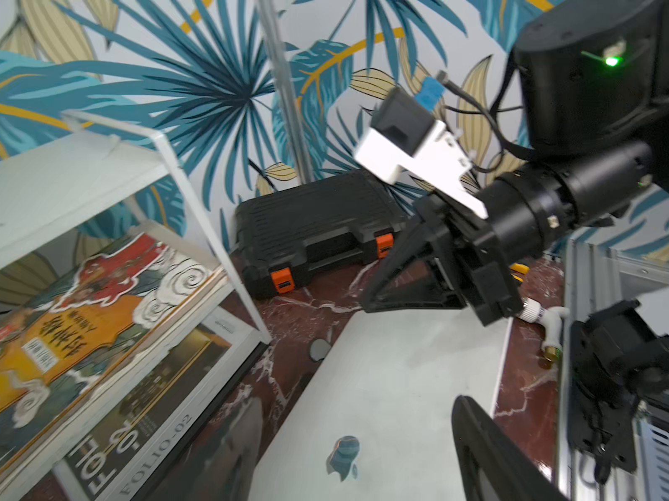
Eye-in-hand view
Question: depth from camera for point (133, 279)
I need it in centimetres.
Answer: 38.3 cm

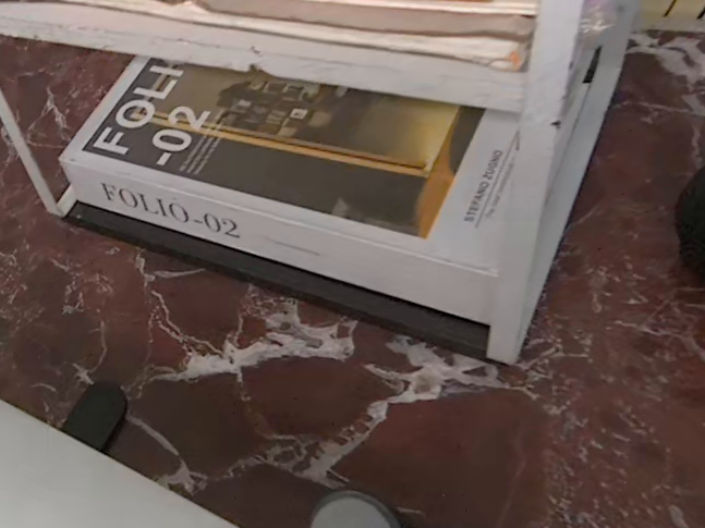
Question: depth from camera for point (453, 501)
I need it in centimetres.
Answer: 38.9 cm

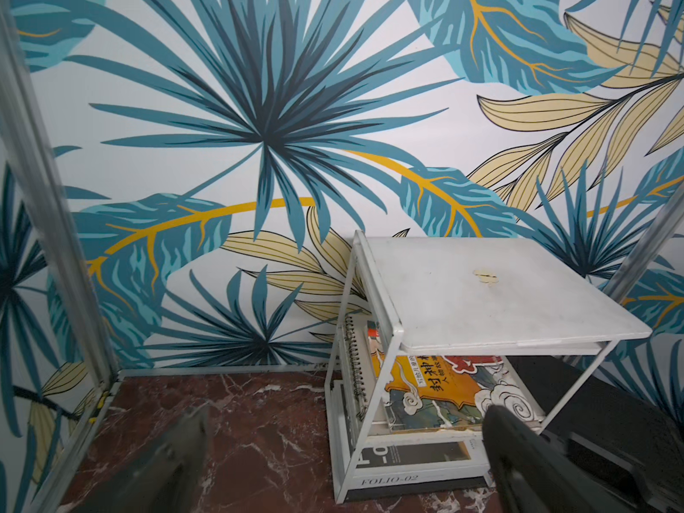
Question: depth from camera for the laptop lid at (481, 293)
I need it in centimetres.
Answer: 36.2 cm

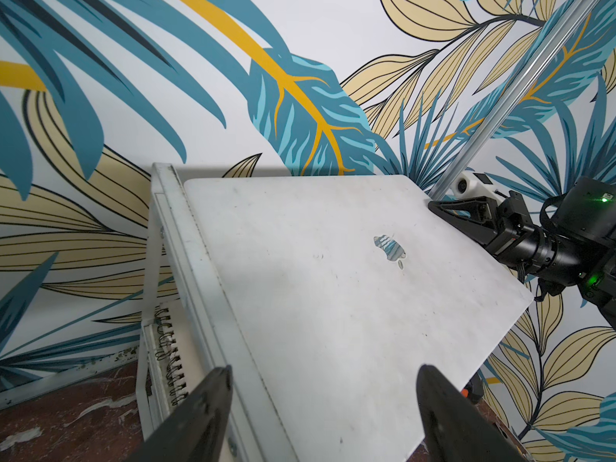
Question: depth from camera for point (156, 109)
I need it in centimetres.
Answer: 25.0 cm

